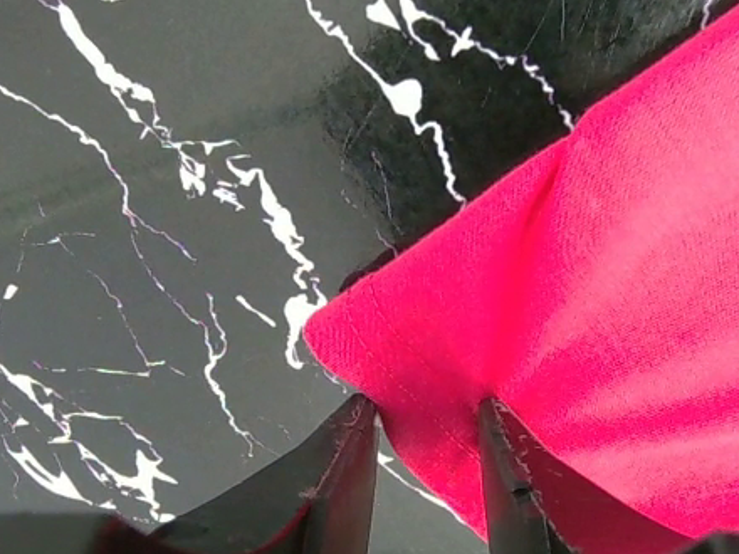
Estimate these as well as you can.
Can you tell me which is farther away, pixel (64, 393) or pixel (455, 445)?
Answer:
pixel (64, 393)
I'm wondering how far pixel (398, 489) is from pixel (455, 445).
Answer:
roughly 0.030 metres
camera to pixel (96, 482) distance pls
Answer:
roughly 0.207 metres
I'm checking: pixel (712, 358) further than 0.2 metres from the camera? Yes or no?
Answer:
no
Would you say pixel (647, 230) lies more than 0.07 metres from where the camera is? Yes or no?
Answer:
yes
